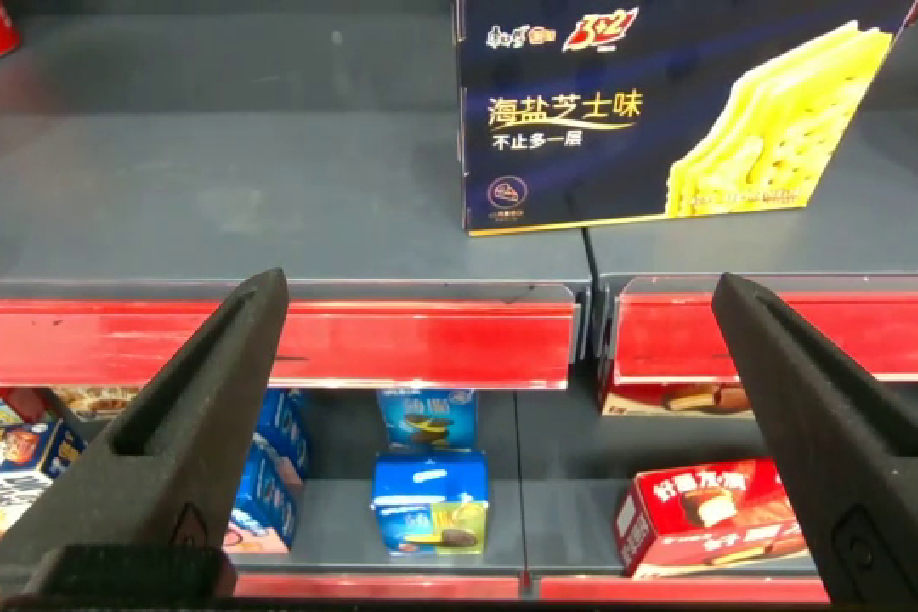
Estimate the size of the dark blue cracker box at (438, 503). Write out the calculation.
Real size ≈ 9.3 cm
Endpoints: (373, 503), (487, 503)
Size in the image = 487 - 373 = 114 px
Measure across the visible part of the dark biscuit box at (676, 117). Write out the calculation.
Real size ≈ 15.9 cm
Endpoints: (461, 117), (850, 117)
Size in the image = 850 - 461 = 389 px
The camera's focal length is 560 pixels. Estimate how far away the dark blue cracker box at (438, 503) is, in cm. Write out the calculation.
Depth = focal length × real size / size in the image = 560 × 9.3 / 114 = 45.7 cm
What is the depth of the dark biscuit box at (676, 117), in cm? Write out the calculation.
Depth = focal length × real size / size in the image = 560 × 15.9 / 389 = 22.9 cm
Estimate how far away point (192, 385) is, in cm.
8.8
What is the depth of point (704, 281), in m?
0.233
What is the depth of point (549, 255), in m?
0.245
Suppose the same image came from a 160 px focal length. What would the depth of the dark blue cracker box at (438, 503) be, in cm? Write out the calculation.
Depth = focal length × real size / size in the image = 160 × 9.3 / 114 = 13.1 cm
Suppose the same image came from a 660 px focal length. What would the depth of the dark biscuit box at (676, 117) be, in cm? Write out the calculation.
Depth = focal length × real size / size in the image = 660 × 15.9 / 389 = 27.0 cm
